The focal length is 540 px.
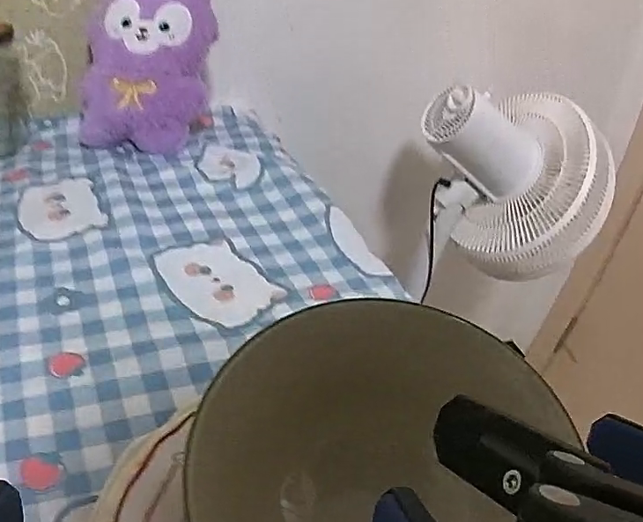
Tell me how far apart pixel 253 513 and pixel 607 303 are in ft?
4.08

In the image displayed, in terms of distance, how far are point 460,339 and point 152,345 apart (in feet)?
0.70

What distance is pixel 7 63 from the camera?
0.45 meters

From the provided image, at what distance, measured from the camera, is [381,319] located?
0.18 metres

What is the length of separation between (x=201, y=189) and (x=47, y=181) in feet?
0.49

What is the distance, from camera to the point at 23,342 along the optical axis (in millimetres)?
308

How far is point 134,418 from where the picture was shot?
11.11 inches

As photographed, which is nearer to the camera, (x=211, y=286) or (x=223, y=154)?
(x=211, y=286)

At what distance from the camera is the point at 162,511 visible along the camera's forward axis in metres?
0.19

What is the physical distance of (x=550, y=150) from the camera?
27.53 inches

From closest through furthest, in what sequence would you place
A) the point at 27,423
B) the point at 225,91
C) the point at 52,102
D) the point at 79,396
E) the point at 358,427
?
the point at 358,427
the point at 27,423
the point at 79,396
the point at 52,102
the point at 225,91

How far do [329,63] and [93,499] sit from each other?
63.6 cm

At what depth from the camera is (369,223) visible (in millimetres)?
930

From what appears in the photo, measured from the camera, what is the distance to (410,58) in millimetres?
768

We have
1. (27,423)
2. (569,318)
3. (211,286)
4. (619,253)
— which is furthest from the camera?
(569,318)

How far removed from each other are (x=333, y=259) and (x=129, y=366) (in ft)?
0.65

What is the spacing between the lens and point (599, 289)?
1.18 m

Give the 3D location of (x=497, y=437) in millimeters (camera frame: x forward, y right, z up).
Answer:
(117, 43, -39)

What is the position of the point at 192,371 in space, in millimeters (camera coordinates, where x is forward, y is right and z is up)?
(319, -78, -68)

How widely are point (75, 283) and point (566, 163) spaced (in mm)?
617

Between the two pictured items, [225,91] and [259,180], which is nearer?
[259,180]

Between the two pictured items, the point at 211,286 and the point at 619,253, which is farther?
the point at 619,253

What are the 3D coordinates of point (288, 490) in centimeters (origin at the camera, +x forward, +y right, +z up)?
(15.1, -0.8, -6.8)
